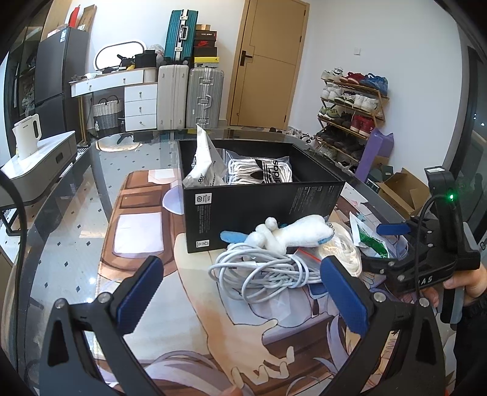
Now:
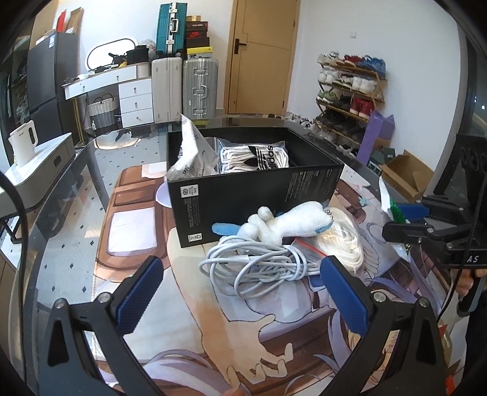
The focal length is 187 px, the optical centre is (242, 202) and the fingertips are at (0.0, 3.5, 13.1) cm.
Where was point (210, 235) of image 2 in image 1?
[217, 243]
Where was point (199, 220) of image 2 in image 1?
[209, 227]
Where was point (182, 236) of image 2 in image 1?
[190, 242]
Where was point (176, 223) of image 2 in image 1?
[186, 228]
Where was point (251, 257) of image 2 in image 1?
[258, 264]
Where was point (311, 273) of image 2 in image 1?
[312, 281]
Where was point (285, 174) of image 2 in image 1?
[292, 188]
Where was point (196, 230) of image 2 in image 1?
[204, 237]
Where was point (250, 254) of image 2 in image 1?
[256, 261]
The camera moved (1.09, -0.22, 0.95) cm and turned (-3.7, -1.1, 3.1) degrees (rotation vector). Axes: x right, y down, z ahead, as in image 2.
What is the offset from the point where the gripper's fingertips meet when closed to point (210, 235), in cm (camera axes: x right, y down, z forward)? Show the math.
Match in image 1: (217, 243)
Lens distortion: small
With the camera's turn undone = (217, 243) rotated by (3.7, 1.1, -3.1) degrees = (223, 232)
Parallax in x = 223 - 210 = 13 px
Pixels from centre = 223 - 242 = -19 px
Depth = (focal length * move right - pixels from centre * move ahead) / parallax = (187 * 1.09 - (-19) * 0.95) / 13 = (203.83 - (-18.05)) / 13 = 221.88 / 13 = 17.1 cm
Right of the camera = (x - centre x) * depth / focal length = (210 - 242) * 17.1 / 187 = -2.9 cm
Down from the camera = (y - centre y) * depth / focal length = (235 - 202) * 17.1 / 187 = 3.0 cm
Offset = (right, down, depth) - fingertips = (-2.9, 3.0, 17.1) - (0.0, 3.5, 13.1) = (-2.9, -0.5, 4.0) cm
Would closing now pinch that exact spot? no
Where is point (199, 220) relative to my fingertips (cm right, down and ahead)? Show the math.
Match in image 1: (209, 227)
Lens distortion: small
With the camera's turn undone = (209, 227) rotated by (3.7, 1.1, -3.1) degrees = (214, 216)
Parallax in x = 214 - 199 = 15 px
Pixels from centre = 214 - 242 = -28 px
Depth = (focal length * move right - pixels from centre * move ahead) / parallax = (187 * 1.09 - (-28) * 0.95) / 15 = (203.83 - (-26.6)) / 15 = 230.43 / 15 = 15.4 cm
Right of the camera = (x - centre x) * depth / focal length = (199 - 242) * 15.4 / 187 = -3.5 cm
Down from the camera = (y - centre y) * depth / focal length = (220 - 202) * 15.4 / 187 = 1.5 cm
Offset = (right, down, depth) - fingertips = (-3.5, 1.5, 15.4) - (0.0, 3.5, 13.1) = (-3.5, -2.0, 2.3) cm
Would closing now pinch that exact spot? no
